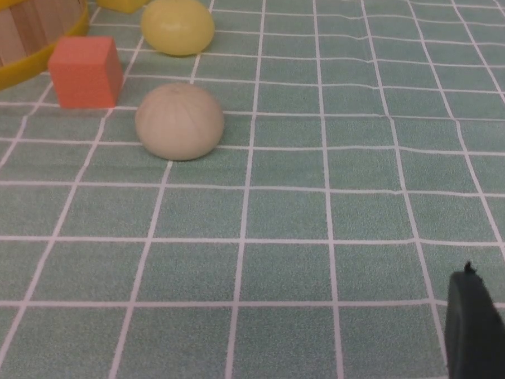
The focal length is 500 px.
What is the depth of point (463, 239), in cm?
28.1
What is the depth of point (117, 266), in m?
0.26
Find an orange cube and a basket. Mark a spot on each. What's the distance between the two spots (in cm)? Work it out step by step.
Orange cube: pixel (82, 64), depth ~ 32.8 cm
Basket: pixel (18, 12), depth ~ 34.5 cm
Difference in the image plane ~ 6.5 cm
Depth difference = 34.5 - 32.8 = 1.7 cm
Distance = sqrt(difference in the image plane**2 + depth difference**2) = sqrt(6.5**2 + 1.7**2) = 6.7 cm
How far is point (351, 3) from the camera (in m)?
0.50
